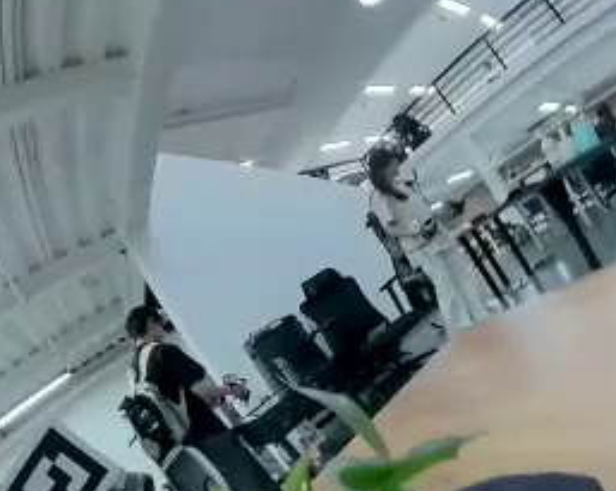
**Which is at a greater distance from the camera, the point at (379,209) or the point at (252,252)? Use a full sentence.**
Of the point at (379,209) and the point at (252,252), the one farther from the camera is the point at (252,252).

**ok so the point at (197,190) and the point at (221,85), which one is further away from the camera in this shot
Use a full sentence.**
Comparing how far the point at (197,190) and the point at (221,85) are from the camera, the farther is the point at (221,85).

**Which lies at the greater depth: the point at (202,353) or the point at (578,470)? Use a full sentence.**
When the point at (202,353) and the point at (578,470) are compared by camera distance, the farther is the point at (202,353).

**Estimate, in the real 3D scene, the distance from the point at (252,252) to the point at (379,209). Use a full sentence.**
In the real scene, the point at (252,252) and the point at (379,209) are separated by 187 cm, point to point.

